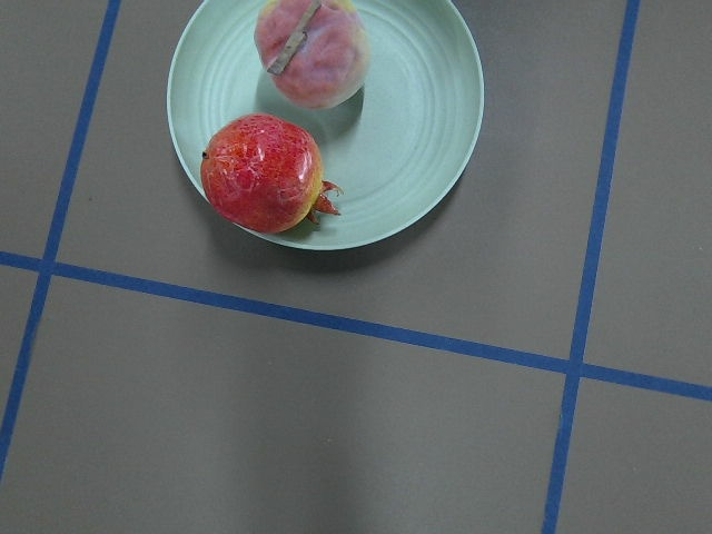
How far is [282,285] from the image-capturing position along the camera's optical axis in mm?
392

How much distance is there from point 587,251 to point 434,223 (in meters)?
0.12

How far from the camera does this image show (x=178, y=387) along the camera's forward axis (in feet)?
1.27

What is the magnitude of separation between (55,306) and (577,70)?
445mm

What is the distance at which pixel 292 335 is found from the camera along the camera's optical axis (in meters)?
0.39

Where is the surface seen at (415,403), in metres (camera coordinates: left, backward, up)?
(-0.044, -0.383, -0.103)

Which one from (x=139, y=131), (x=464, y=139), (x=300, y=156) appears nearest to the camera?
(x=300, y=156)

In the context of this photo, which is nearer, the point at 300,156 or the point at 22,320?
the point at 300,156

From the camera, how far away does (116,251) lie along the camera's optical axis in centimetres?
39.7

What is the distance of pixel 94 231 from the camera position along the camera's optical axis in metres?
0.40

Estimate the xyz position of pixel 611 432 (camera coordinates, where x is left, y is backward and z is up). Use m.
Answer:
(-0.188, -0.378, -0.123)

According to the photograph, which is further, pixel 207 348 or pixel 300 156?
pixel 207 348

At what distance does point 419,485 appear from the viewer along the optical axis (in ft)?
1.24

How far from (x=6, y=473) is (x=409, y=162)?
1.264 feet

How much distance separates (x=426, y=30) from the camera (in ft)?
1.29

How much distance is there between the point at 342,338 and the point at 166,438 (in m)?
0.15

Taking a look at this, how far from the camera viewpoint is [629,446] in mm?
377

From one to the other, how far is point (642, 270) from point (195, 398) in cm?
35.1

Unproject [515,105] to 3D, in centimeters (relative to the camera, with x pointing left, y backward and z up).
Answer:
(-12.4, -39.9, 12.5)

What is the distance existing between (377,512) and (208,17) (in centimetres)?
38.8

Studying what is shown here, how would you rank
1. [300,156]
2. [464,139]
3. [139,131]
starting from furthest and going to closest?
1. [139,131]
2. [464,139]
3. [300,156]

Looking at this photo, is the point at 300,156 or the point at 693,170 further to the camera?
the point at 693,170

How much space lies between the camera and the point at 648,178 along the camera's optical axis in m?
0.39
